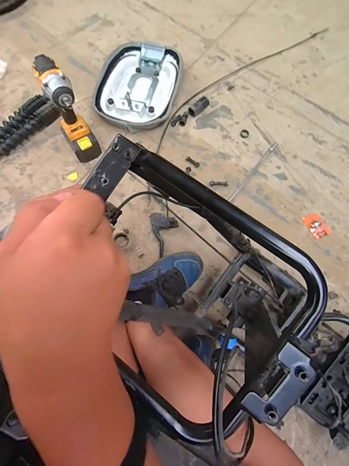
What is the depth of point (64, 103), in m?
0.66
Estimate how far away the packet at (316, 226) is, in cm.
73.0
